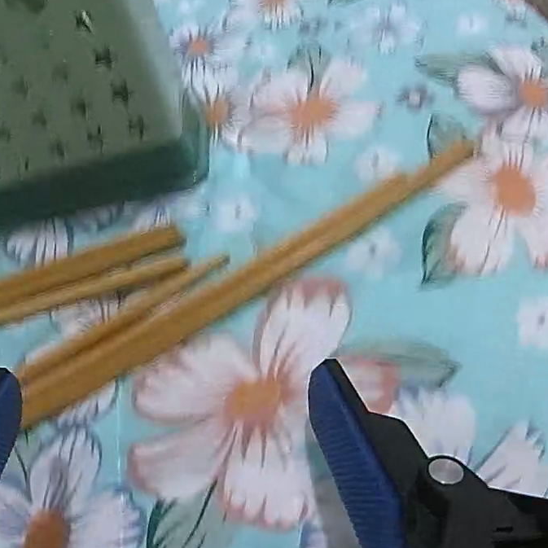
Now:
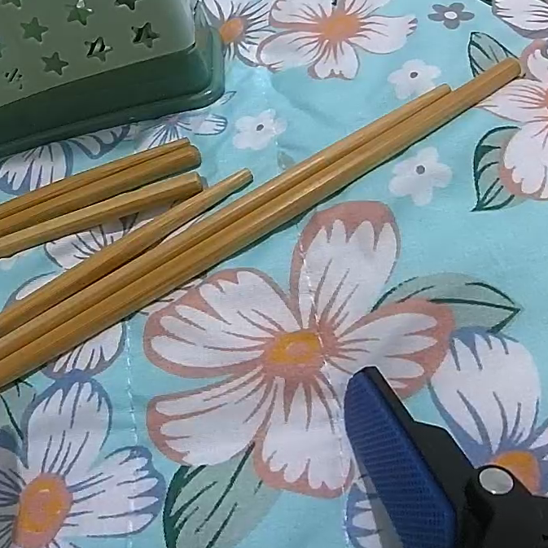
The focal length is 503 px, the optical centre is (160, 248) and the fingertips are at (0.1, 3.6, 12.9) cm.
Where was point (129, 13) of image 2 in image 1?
[123, 106]
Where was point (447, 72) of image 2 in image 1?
[406, 156]
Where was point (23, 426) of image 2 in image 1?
[29, 468]
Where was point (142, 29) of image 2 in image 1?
[135, 121]
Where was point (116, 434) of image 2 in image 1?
[105, 474]
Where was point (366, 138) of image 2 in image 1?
[329, 222]
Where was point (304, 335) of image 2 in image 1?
[262, 387]
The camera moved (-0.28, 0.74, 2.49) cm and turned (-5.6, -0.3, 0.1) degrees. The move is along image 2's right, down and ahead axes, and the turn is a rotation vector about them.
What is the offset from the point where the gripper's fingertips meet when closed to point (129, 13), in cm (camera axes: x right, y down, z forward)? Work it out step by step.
Match in image 1: (123, 106)
Lens distortion: too large to triangulate
Depth by eye ≈ 15.8 cm
Right of the camera ≈ -1.1 cm
Down from the camera ≈ -8.0 cm
Offset = (right, down, depth) - fingertips = (-1.1, -8.0, 15.8) - (0.1, 3.6, 12.9) = (-1.2, -11.6, 2.9) cm
Between the fingers? no
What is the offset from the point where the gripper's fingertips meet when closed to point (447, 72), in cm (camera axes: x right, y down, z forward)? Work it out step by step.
Match in image 1: (406, 156)
Lens distortion: too large to triangulate
Depth by eye ≈ 14.3 cm
Right of the camera ≈ 9.7 cm
Down from the camera ≈ -6.0 cm
Offset = (right, down, depth) - fingertips = (9.7, -6.0, 14.3) - (0.1, 3.6, 12.9) = (9.6, -9.6, 1.4) cm
Between the fingers? no
